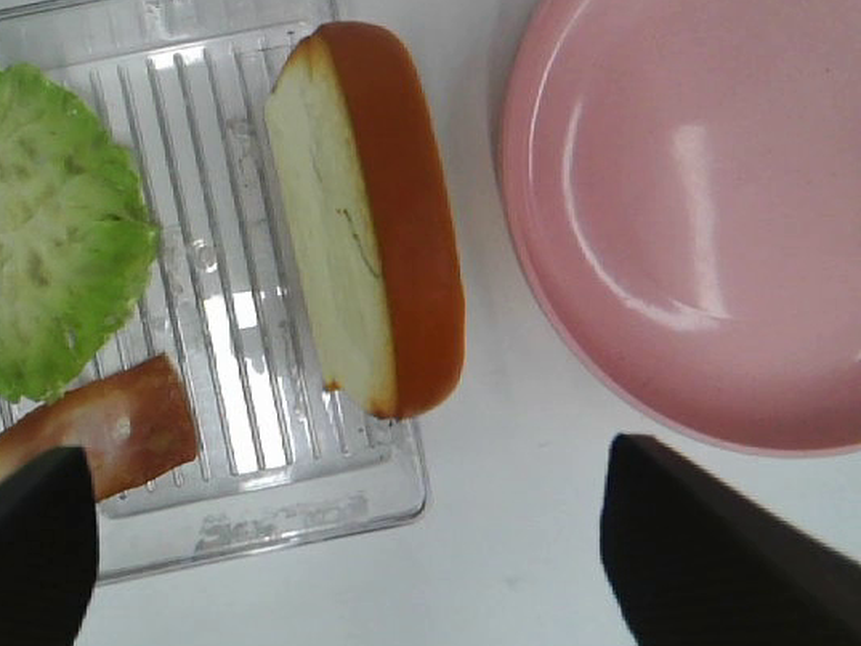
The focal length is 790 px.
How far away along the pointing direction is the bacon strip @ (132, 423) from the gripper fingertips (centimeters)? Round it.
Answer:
Approximately 16 centimeters.
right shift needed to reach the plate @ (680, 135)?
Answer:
yes
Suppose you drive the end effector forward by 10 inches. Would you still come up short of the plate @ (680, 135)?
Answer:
no
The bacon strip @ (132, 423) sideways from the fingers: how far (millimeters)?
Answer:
It's 79 millimeters to the left.
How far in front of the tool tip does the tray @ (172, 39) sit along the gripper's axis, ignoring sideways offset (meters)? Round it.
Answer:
I'd say 0.22 meters.
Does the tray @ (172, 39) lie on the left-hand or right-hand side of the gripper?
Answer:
The tray @ (172, 39)? left.
